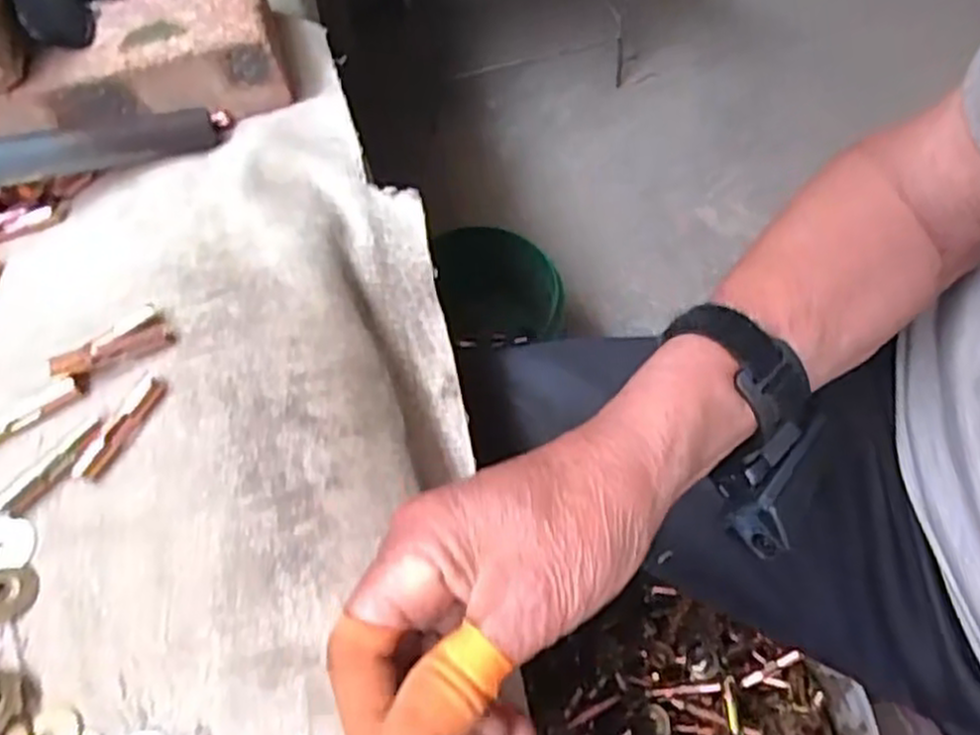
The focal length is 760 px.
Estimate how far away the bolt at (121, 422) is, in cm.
32.0
